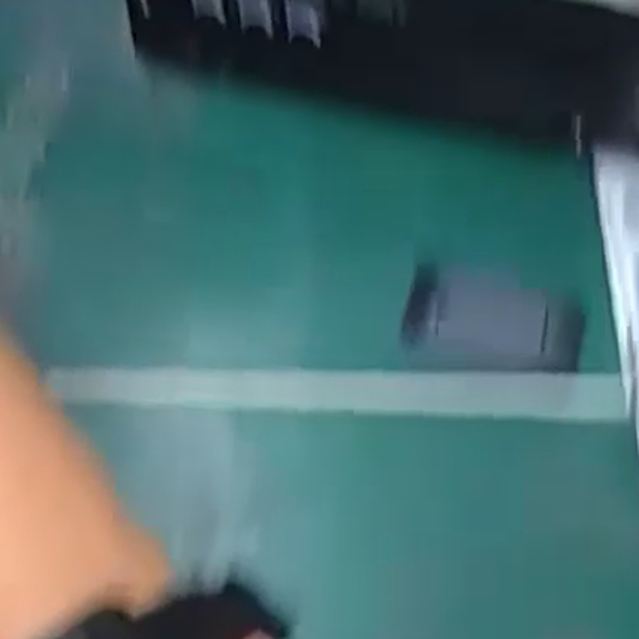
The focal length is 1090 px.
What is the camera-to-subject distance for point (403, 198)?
37.4cm

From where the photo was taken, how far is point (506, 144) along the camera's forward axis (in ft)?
1.222

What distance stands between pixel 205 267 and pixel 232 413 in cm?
7.6

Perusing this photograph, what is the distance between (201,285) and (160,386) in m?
0.067

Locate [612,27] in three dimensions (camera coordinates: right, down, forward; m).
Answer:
(0.089, -0.088, 0.317)

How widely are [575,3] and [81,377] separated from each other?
7.16 inches

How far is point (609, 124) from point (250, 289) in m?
0.136

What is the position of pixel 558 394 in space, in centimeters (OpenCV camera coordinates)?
(7.3, 2.2, 33.2)

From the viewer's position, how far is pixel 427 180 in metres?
0.374

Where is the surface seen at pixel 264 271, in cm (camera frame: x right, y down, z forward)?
(-1.9, -1.7, 38.6)

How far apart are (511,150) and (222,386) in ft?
0.423

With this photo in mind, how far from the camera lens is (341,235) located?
0.377m

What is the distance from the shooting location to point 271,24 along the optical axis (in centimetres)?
34.8

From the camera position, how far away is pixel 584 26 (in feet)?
1.045

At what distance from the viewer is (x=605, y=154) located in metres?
0.366

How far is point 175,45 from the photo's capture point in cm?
38.1

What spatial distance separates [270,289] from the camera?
386mm

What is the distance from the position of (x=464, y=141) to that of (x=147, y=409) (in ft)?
0.462
